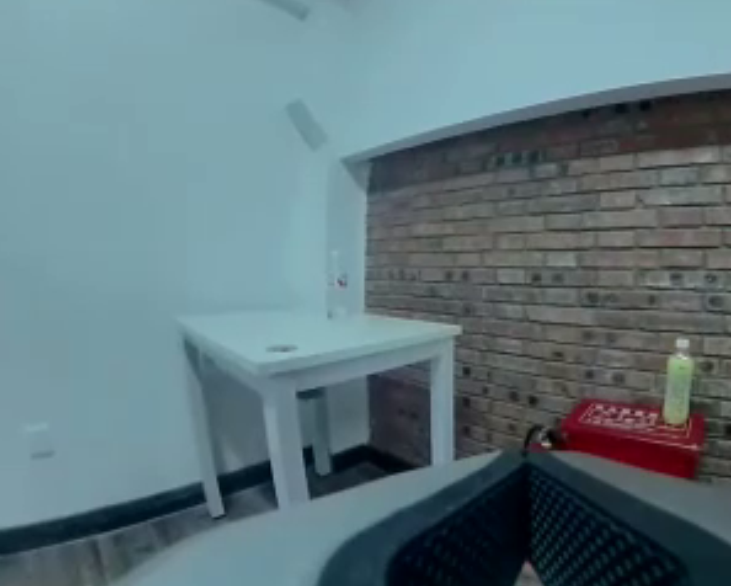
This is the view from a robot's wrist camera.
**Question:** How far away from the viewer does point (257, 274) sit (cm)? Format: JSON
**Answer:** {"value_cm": 156.5}

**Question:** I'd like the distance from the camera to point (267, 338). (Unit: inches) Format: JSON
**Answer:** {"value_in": 37.3}

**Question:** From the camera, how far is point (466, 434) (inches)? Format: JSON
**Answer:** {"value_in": 51.0}

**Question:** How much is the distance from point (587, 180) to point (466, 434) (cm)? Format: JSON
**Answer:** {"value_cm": 98.1}

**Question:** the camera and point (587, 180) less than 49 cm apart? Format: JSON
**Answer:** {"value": false}

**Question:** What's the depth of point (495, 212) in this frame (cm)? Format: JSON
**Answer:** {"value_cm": 116.9}

